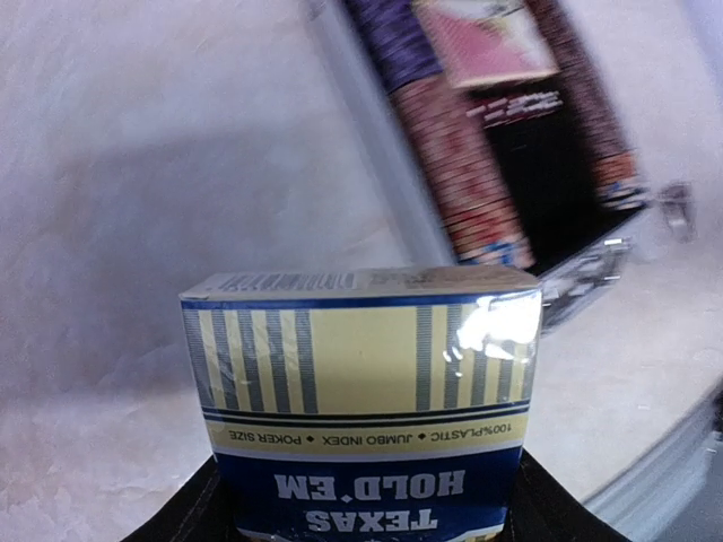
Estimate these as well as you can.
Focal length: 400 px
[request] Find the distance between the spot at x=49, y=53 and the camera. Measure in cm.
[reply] Looks like 14.9 cm.
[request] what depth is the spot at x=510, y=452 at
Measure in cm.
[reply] The depth is 7.1 cm.
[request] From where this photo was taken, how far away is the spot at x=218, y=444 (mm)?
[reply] Roughly 71 mm from the viewpoint.
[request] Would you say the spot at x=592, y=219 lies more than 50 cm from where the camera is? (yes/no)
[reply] no
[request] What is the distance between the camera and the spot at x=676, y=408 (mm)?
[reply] Somewhere near 295 mm.
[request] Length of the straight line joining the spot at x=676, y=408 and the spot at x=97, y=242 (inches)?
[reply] About 19.0 in apart.
